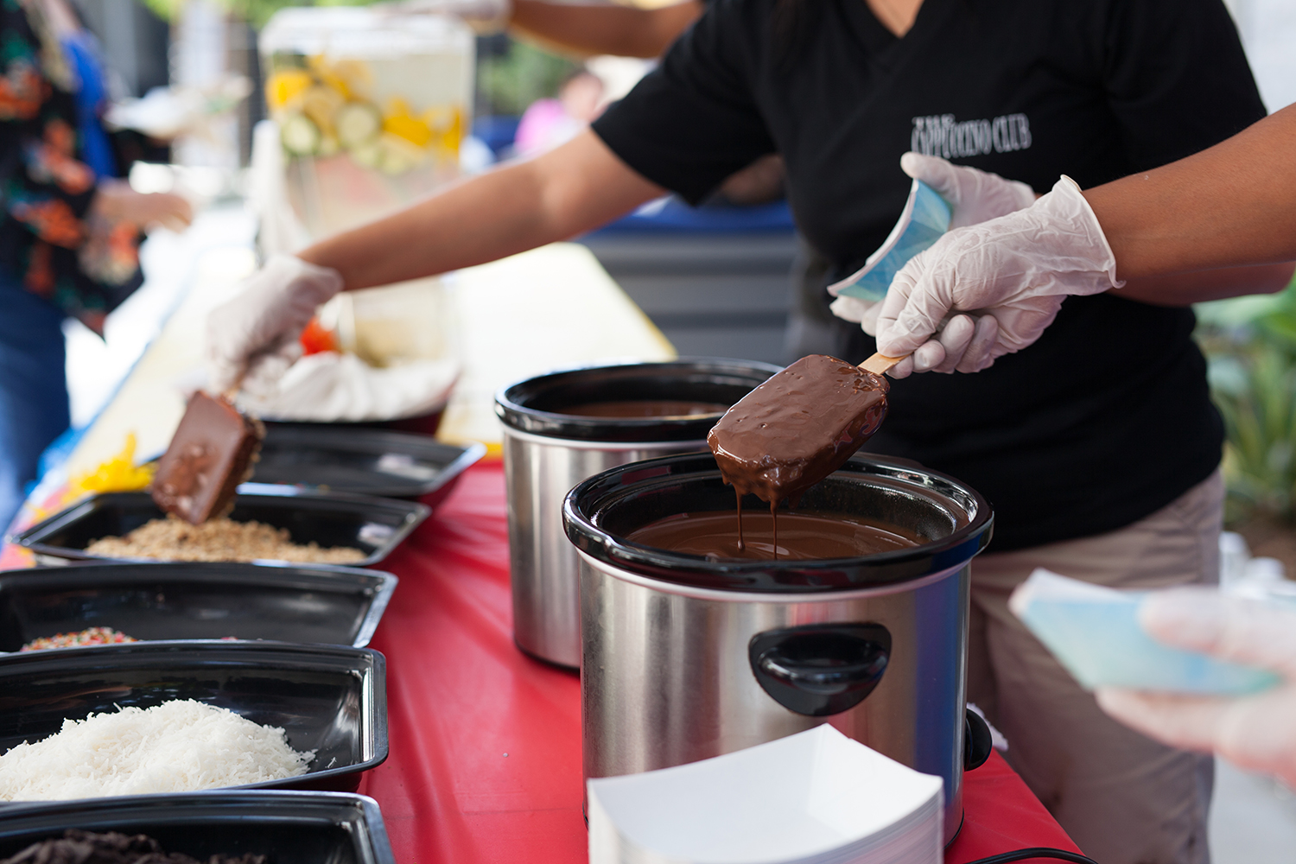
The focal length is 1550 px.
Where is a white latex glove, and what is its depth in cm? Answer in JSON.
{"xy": [994, 285], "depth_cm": 92.2}
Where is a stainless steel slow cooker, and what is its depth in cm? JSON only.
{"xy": [772, 623], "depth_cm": 71.7}
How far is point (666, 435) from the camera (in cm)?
96.1
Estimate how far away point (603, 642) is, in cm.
77.5
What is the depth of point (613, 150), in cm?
128.4
